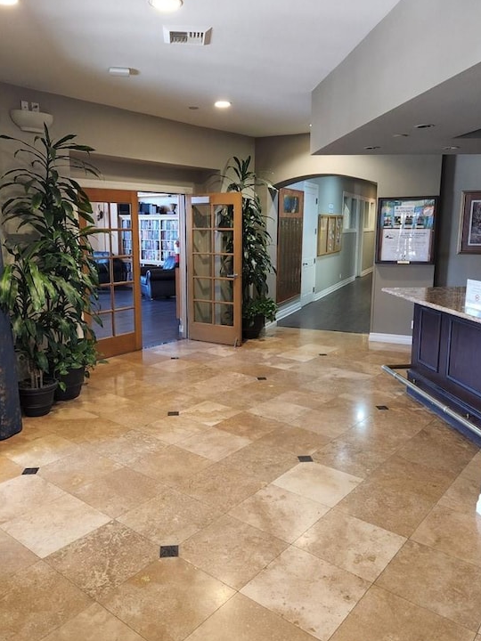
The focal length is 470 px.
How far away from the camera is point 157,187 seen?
6.20 m

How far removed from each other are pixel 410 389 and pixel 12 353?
3608 millimetres

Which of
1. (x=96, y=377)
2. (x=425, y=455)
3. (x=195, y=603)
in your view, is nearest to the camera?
(x=195, y=603)

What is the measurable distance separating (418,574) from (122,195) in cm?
491

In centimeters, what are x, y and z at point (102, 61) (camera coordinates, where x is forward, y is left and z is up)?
(363, 109, 205)

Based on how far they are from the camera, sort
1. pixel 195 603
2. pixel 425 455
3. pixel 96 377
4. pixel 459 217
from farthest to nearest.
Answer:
1. pixel 459 217
2. pixel 96 377
3. pixel 425 455
4. pixel 195 603

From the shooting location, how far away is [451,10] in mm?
2352

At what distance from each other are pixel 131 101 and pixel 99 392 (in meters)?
3.03

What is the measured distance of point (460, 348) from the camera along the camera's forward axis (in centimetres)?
388

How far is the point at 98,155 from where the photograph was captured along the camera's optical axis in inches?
204

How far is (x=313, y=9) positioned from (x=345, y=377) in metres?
3.54

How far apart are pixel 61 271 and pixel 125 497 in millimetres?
2246

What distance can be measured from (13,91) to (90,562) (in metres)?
4.03

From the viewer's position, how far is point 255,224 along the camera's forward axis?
682 centimetres

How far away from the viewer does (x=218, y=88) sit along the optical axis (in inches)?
174

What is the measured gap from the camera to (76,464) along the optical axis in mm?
3264

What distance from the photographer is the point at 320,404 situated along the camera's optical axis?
441cm

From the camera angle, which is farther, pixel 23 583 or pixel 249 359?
pixel 249 359

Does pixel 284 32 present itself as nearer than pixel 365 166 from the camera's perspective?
Yes

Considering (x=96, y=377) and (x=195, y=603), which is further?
(x=96, y=377)

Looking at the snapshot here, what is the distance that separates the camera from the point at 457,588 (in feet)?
7.29

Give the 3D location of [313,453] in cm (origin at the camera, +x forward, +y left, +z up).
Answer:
(347, -53, -96)

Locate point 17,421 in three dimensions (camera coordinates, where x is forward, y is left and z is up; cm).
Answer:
(372, 177, -80)
